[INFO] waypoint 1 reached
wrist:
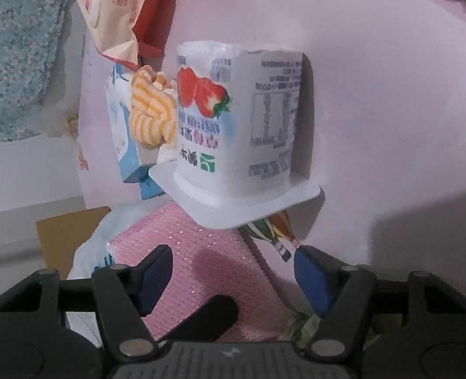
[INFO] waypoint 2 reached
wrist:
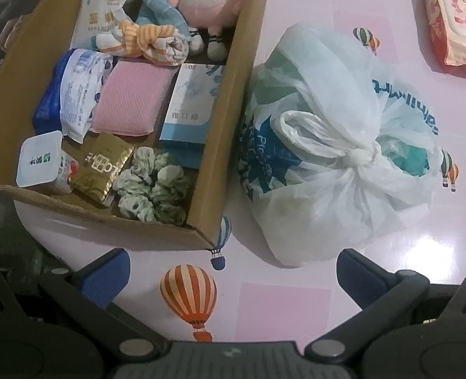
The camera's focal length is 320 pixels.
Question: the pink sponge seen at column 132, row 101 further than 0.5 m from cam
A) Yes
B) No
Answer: B) No

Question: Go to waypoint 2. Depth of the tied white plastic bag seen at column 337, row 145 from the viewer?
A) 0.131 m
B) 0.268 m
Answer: B) 0.268 m

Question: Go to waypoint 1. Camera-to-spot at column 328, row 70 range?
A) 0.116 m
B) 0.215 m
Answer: A) 0.116 m

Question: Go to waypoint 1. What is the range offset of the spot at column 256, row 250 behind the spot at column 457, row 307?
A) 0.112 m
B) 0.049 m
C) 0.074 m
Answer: A) 0.112 m

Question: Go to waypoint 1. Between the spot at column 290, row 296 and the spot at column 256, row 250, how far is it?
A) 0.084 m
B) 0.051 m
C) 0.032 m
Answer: C) 0.032 m

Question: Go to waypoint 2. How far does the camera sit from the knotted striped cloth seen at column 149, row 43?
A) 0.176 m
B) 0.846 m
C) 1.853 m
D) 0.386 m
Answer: D) 0.386 m

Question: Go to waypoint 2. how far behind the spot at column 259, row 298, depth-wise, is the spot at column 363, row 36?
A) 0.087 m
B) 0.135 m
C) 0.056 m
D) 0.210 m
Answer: B) 0.135 m

